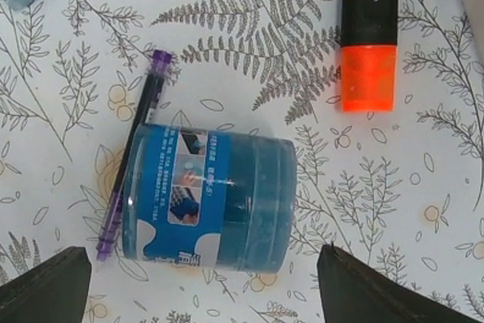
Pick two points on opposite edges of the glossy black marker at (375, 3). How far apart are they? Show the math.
True size ~ 2.6 cm
Endpoints: (343, 2), (398, 4)
Apparent size = sqrt((398 - 343)**2 + (4 - 2)**2) = 55 px
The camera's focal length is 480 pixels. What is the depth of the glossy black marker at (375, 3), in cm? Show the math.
Depth = focal length * true size / apparent size = 480 * 2.6 / 55 = 22.7 cm
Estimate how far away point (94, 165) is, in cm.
25.7
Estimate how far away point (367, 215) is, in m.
0.27
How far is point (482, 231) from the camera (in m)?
0.27
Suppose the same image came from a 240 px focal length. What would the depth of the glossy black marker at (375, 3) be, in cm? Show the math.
Depth = focal length * true size / apparent size = 240 * 2.6 / 55 = 11.3 cm
